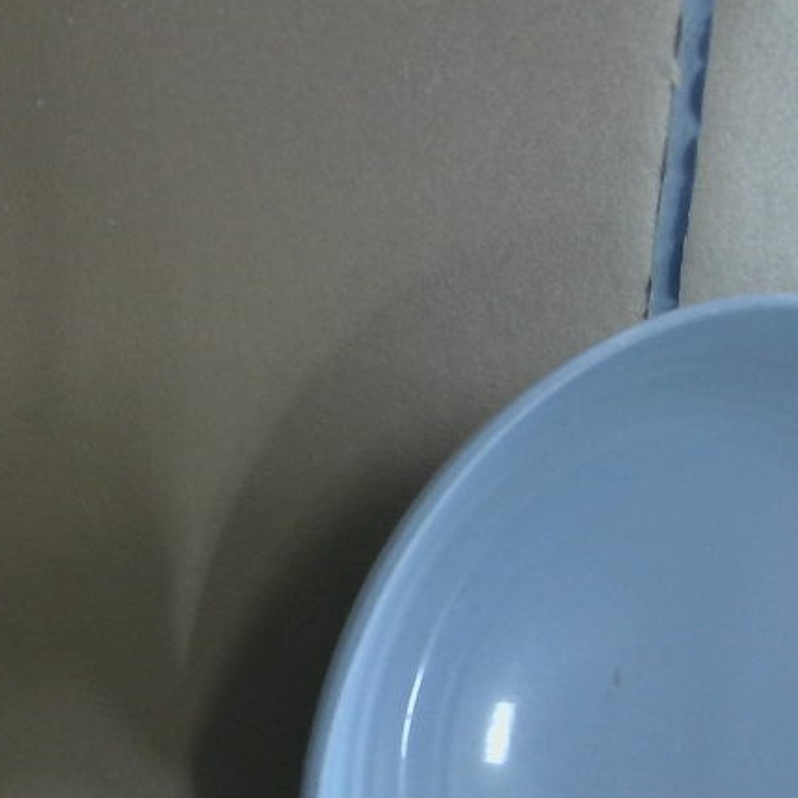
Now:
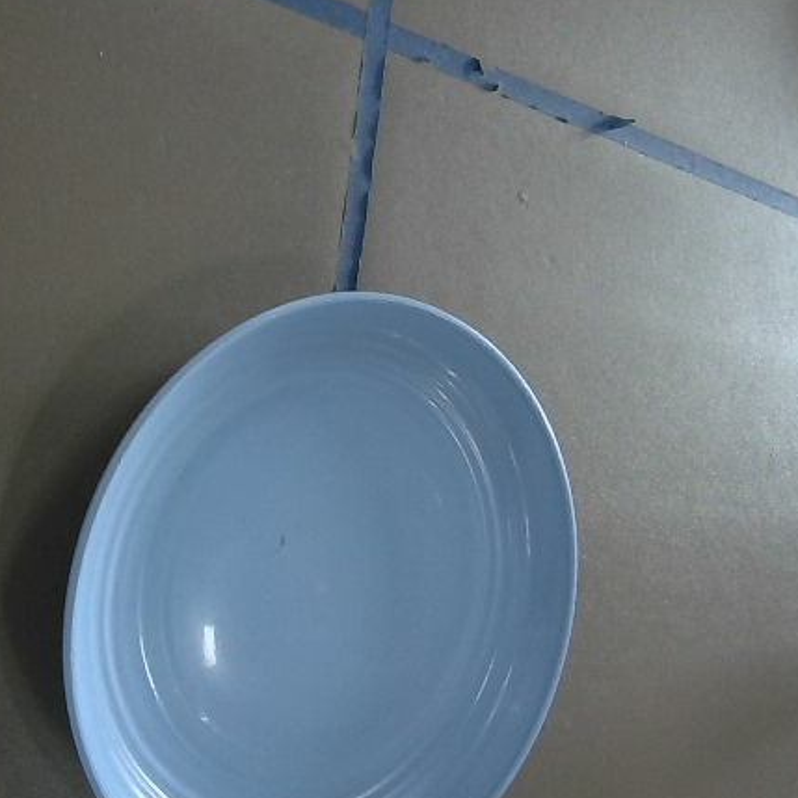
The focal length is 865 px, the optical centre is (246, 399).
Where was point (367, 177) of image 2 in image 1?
[695, 116]
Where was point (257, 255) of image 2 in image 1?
[543, 240]
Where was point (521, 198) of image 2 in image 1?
out of view
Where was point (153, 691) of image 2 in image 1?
out of view
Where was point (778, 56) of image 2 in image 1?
out of view
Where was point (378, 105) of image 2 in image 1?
[710, 5]
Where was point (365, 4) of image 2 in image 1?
out of view
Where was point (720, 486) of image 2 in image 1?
out of view
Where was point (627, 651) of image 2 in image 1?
out of view
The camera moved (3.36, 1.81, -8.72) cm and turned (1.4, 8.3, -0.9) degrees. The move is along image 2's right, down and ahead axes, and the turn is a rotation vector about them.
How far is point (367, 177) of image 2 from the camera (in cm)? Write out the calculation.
Same point in image 1: (695, 116)
Lens distortion: small
With the camera's turn undone = (695, 116) rotated by (-1.4, -8.3, 0.9) degrees = (547, 161)
Shift in x = 547 - 367 = 180 px
Pixels from centre = 547 - 246 = 301 px
Depth = (focal length * move right - pixels from centre * move ahead) / shift = (865 * 3.36 - 301 * (-8.72)) / 180 = (2906.4 - (-2624.72)) / 180 = 5531.12 / 180 = 30.7 cm
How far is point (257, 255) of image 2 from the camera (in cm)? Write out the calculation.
Same point in image 1: (543, 240)
Lens distortion: small
With the camera's turn undone = (543, 240) rotated by (-1.4, -8.3, 0.9) degrees = (410, 271)
Shift in x = 410 - 257 = 153 px
Pixels from centre = 410 - 246 = 164 px
Depth = (focal length * move right - pixels from centre * move ahead) / shift = (865 * 3.36 - 164 * (-8.72)) / 153 = (2906.4 - (-1430.08)) / 153 = 4336.48 / 153 = 28.3 cm
